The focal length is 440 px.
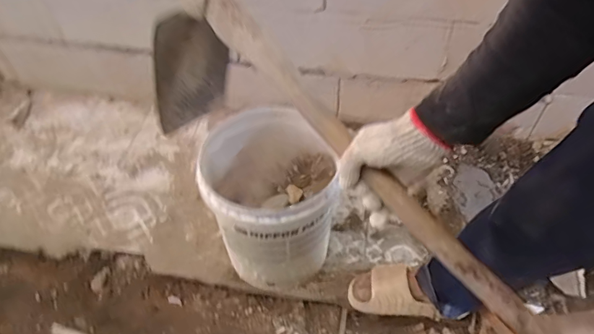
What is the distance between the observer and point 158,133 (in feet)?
4.621

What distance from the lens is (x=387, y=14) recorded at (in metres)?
1.098

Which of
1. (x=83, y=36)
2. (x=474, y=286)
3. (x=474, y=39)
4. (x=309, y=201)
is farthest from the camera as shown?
(x=83, y=36)

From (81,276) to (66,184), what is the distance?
30.3 centimetres

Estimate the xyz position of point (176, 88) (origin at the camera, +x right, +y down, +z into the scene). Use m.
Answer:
(-0.197, -0.128, 0.717)

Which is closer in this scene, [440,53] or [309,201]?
[309,201]

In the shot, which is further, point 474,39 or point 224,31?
point 474,39

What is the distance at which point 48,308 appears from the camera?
3.872ft

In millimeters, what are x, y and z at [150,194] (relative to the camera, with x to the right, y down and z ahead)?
(-416, 78, 1240)

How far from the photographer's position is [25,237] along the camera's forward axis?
1225 mm

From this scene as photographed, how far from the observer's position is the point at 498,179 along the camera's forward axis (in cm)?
124.7

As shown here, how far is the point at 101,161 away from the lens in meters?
1.365

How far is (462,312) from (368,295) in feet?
0.693

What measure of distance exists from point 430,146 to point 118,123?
1.207 metres

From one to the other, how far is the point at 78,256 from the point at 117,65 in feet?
2.058

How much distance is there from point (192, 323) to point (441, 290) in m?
0.639

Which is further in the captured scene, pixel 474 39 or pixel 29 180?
pixel 29 180

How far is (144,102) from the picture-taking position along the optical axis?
1.451 meters

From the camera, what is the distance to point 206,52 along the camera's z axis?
2.287ft

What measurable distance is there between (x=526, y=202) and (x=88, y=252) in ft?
3.559

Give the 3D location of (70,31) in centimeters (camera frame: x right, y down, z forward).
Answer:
(-75.4, -45.0, 145.8)

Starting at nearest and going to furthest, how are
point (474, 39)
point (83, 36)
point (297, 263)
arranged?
point (297, 263), point (474, 39), point (83, 36)

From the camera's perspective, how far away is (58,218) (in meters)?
1.260
